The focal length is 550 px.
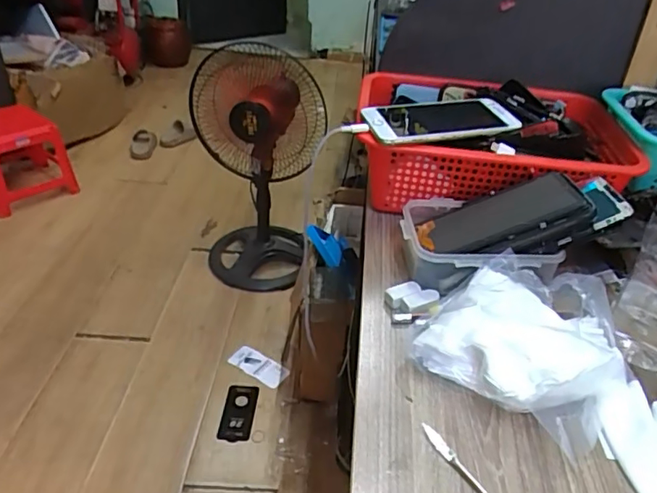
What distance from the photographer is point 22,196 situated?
192.7 cm

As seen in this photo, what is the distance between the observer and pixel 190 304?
154.1 cm

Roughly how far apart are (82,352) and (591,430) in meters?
1.31

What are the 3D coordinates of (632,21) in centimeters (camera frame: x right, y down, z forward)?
(38.2, -28.3, 66.2)

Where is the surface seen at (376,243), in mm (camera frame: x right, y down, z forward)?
(49, -3, 548)

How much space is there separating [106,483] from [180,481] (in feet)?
0.47

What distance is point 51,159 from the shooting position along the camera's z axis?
2.07 meters

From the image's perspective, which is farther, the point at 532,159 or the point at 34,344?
the point at 34,344

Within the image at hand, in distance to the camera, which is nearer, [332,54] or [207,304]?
[207,304]

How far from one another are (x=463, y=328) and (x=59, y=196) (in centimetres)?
186.6

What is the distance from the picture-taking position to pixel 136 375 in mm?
1368

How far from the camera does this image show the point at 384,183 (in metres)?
0.56

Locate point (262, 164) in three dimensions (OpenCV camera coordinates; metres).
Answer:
(-0.173, -0.217, 1.476)

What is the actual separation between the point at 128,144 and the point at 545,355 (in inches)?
82.32

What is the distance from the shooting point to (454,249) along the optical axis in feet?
1.54

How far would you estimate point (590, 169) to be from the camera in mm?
510

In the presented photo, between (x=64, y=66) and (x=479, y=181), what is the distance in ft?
7.31

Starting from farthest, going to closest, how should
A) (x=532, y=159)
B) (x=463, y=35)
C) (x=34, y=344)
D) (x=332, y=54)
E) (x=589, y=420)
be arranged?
(x=332, y=54) → (x=34, y=344) → (x=463, y=35) → (x=532, y=159) → (x=589, y=420)

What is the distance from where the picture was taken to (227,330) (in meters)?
1.47

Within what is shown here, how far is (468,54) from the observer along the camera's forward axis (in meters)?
0.67

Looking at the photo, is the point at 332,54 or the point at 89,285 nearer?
the point at 89,285

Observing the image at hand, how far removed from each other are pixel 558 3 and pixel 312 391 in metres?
0.92

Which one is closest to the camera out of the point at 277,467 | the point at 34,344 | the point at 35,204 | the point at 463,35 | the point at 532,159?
the point at 532,159
